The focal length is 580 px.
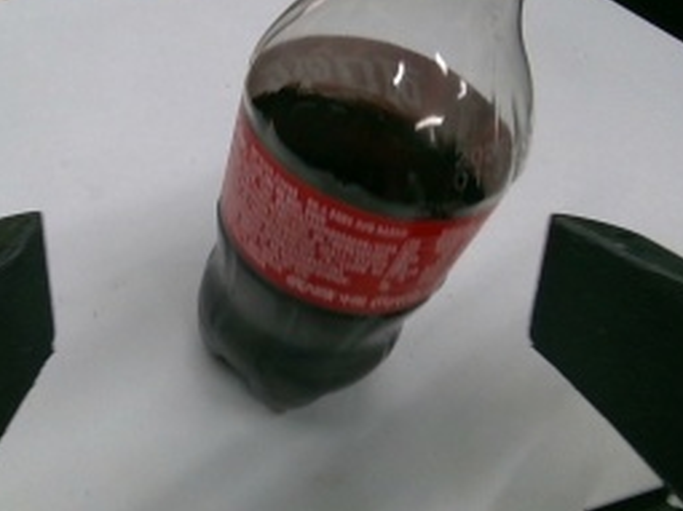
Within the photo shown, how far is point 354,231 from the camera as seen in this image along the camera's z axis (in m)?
0.123

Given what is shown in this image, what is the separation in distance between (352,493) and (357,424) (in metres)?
0.021

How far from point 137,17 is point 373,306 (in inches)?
8.76

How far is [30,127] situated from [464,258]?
0.600ft

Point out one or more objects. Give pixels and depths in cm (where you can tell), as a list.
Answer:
- cola bottle [362, 204]: 12.0 cm
- label band [341, 231]

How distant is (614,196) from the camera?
0.300 m

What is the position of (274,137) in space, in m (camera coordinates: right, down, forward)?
(-0.014, -0.025, 0.120)

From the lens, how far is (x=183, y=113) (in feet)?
0.810

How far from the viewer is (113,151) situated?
0.222 metres

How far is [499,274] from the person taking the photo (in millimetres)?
245

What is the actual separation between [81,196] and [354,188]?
13.1cm

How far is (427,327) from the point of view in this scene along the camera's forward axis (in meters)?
0.217

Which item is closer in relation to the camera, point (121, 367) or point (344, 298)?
point (344, 298)

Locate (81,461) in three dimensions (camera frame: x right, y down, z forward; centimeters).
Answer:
(-7.1, 5.7, 15.1)

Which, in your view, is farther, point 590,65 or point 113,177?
point 590,65

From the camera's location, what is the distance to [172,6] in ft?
0.966

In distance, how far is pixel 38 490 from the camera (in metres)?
0.144
